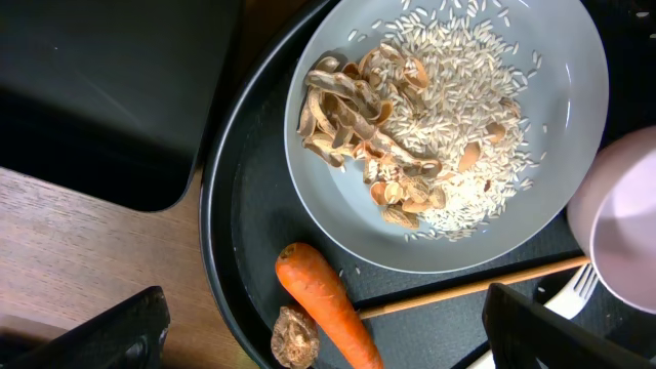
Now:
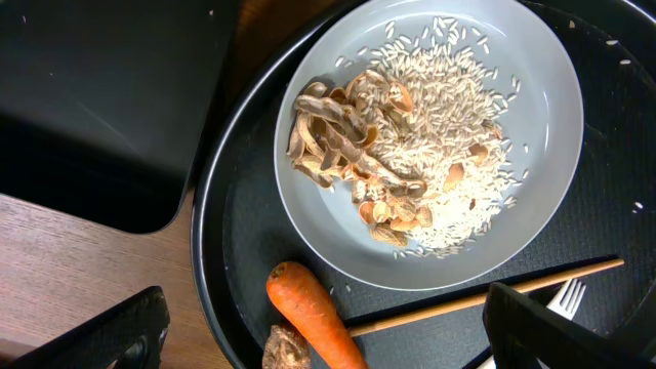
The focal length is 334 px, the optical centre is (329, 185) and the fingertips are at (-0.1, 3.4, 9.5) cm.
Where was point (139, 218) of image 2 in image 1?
[148, 196]
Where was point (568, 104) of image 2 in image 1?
[592, 81]
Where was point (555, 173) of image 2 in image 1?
[574, 155]
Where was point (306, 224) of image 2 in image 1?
[316, 205]
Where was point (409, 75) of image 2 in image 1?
[425, 49]
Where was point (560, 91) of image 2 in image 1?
[584, 68]
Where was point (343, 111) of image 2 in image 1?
[356, 86]
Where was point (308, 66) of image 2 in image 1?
[319, 39]
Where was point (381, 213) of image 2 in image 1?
[393, 194]
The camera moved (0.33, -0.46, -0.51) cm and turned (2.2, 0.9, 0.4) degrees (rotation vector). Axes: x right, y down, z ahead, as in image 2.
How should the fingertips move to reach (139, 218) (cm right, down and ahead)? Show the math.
Match in image 1: (148, 196)
Lens distortion: small
Corrected for the turn = (148, 196) rotated by (-2.2, -0.9, -0.4) degrees = (141, 210)
Shift in y = 210 - 218 = -8 px, too small to triangulate
Estimated depth: about 21.4 cm
Right of the camera = (x - centre x) * depth / focal length = (139 - 329) * 21.4 / 334 = -12.2 cm
Down from the camera = (y - centre y) * depth / focal length = (218 - 185) * 21.4 / 334 = 2.1 cm
From the fingertips = (right, down, depth) - fingertips = (-12.2, 2.1, 21.4) - (-0.1, 3.4, 9.5) = (-12.1, -1.3, 11.9) cm
Between the fingers? no
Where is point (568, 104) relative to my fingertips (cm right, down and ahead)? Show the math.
Match in image 1: (592, 81)
Lens distortion: small
Corrected for the turn = (592, 81) rotated by (-2.2, -0.9, -0.4) degrees = (580, 94)
Shift in x = 580 - 568 = 12 px
Pixels from centre = 580 - 329 = 251 px
Depth = (focal length * move right - pixels from centre * move ahead) / shift = (334 * 0.33 - 251 * (-0.51)) / 12 = (110.22 - (-128.01)) / 12 = 238.23 / 12 = 19.9 cm
Right of the camera: about 14.5 cm
Down from the camera: about -4.9 cm
From the fingertips = (right, down, depth) - fingertips = (14.5, -4.9, 19.9) - (-0.1, 3.4, 9.5) = (14.6, -8.3, 10.4) cm
Between the fingers? no
